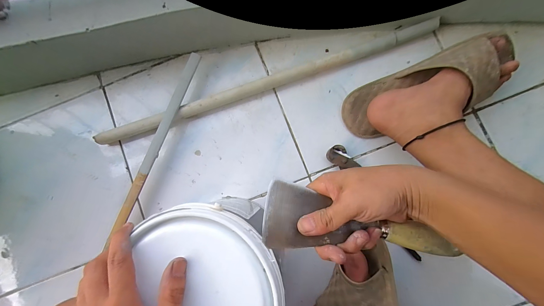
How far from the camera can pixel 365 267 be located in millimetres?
297

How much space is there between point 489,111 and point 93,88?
2.370 ft

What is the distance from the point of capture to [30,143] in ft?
1.489

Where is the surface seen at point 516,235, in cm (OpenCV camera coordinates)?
(16.3, 5.5, 15.9)

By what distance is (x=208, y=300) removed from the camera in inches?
8.59

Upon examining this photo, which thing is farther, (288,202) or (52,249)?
(52,249)

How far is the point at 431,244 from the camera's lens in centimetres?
23.0

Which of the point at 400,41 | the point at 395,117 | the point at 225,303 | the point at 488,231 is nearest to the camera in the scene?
the point at 488,231

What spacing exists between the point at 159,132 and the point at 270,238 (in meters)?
0.282

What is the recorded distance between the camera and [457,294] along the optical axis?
367 millimetres

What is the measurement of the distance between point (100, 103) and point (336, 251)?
1.613 feet

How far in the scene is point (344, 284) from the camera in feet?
1.014

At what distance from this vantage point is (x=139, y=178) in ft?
1.319

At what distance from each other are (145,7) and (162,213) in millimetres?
317

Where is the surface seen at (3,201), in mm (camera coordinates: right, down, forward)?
(-502, 91, 445)

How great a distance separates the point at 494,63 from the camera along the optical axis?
0.336m

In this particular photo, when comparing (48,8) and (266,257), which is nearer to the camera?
(266,257)

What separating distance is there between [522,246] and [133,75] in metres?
0.569

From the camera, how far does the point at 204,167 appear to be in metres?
0.427

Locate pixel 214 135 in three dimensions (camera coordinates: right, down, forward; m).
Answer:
(-0.104, -0.032, 0.430)

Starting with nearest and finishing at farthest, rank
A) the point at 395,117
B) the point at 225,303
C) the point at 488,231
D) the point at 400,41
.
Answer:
the point at 488,231, the point at 225,303, the point at 395,117, the point at 400,41

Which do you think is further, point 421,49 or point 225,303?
point 421,49

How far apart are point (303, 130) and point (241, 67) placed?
16.8 centimetres
